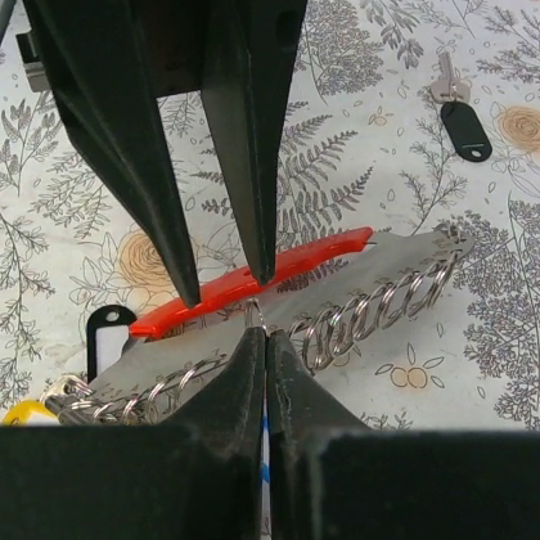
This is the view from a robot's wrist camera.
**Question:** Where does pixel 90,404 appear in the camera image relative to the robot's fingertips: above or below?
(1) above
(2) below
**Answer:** 2

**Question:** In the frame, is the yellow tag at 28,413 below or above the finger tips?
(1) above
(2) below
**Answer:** 2

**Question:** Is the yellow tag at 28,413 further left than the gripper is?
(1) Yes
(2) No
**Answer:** 1

